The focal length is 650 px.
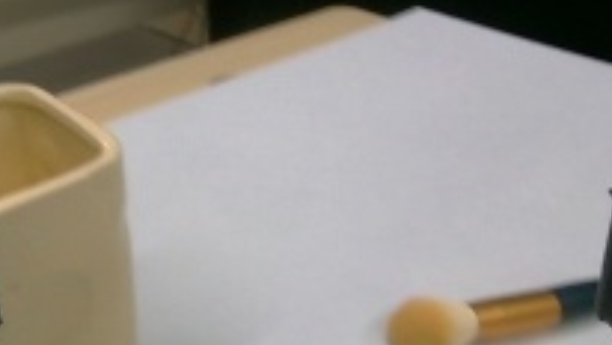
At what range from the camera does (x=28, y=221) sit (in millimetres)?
187

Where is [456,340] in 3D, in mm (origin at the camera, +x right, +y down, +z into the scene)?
(61, 70, 279)

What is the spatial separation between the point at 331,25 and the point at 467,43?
154mm

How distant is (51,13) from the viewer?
5.191ft

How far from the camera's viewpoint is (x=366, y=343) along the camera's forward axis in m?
0.29

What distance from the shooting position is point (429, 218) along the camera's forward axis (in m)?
0.38

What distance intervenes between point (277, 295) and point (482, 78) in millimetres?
322

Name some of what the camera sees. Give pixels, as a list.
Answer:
- cup (4, 248)

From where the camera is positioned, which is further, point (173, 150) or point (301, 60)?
point (301, 60)

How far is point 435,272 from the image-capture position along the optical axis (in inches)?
13.44

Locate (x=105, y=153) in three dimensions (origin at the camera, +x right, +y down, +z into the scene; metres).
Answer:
(-0.067, -0.006, 0.209)

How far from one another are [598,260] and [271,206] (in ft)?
0.58

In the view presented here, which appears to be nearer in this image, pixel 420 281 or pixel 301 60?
pixel 420 281

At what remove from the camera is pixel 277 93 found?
1.665ft

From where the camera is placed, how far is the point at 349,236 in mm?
361

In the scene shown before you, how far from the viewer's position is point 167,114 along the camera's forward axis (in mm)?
465

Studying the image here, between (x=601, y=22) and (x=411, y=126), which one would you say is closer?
(x=411, y=126)

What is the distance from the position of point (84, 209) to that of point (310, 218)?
0.18 meters
